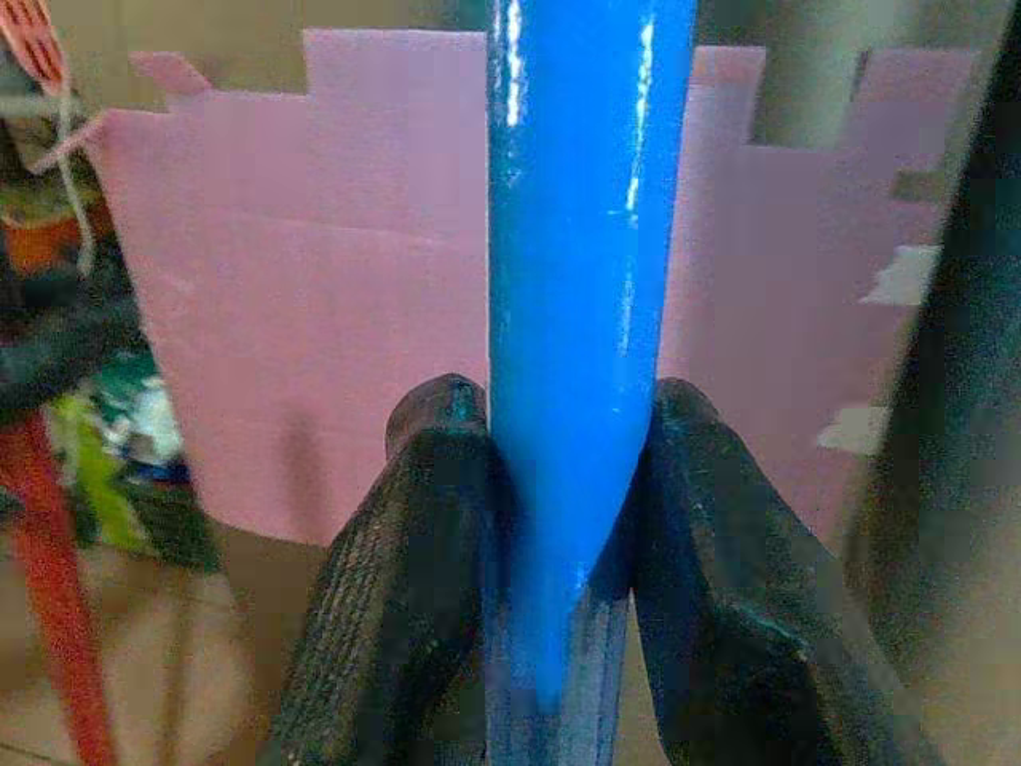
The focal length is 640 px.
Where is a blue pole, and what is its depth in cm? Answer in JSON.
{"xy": [586, 72], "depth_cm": 6.3}
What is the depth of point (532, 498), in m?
0.077
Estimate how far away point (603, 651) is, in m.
0.087
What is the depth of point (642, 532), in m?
0.081
